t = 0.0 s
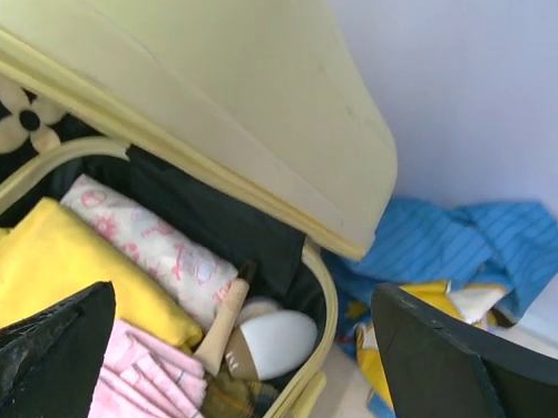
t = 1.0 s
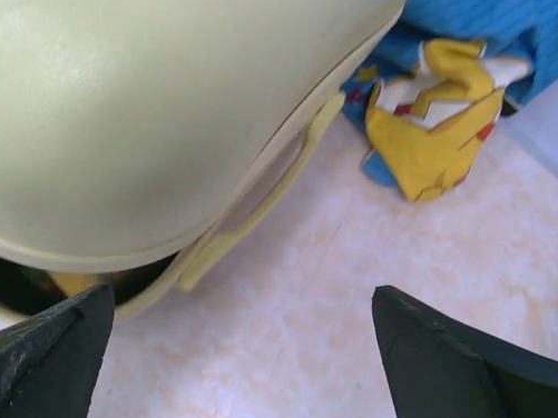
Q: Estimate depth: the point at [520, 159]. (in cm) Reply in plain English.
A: About 52.4 centimeters.
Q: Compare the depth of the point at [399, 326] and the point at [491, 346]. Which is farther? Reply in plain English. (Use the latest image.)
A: Looks like the point at [399, 326].
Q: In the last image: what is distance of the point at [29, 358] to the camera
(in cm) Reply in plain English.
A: The camera is 8.8 centimeters from the point at [29, 358].
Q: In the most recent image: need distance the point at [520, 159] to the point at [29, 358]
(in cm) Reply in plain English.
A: I'd say 55.7 centimeters.
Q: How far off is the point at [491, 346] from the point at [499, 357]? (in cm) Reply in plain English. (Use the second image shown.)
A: I get 0.6 centimeters.
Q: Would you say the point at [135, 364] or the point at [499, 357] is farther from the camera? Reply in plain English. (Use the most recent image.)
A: The point at [135, 364] is the farther one.
